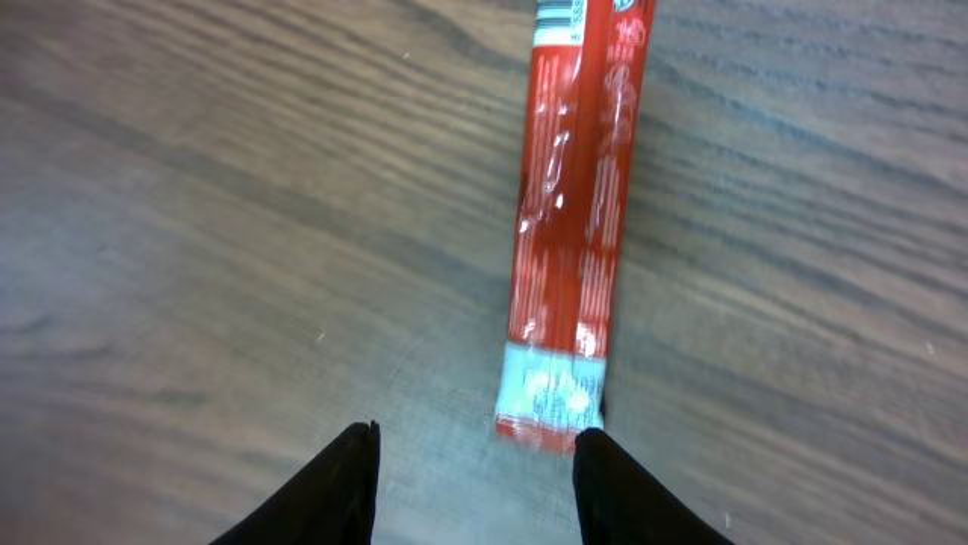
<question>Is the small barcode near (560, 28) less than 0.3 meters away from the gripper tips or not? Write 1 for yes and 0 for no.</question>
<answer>1</answer>
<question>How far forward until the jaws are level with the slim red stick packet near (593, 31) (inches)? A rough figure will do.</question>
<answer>Around 3 inches forward.</answer>
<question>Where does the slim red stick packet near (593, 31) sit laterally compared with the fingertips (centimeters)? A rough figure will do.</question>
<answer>Estimate: 3 centimeters right.</answer>
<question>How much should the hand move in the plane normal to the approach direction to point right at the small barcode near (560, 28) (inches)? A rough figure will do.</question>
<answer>You'd move 1 inch right and 3 inches up.</answer>
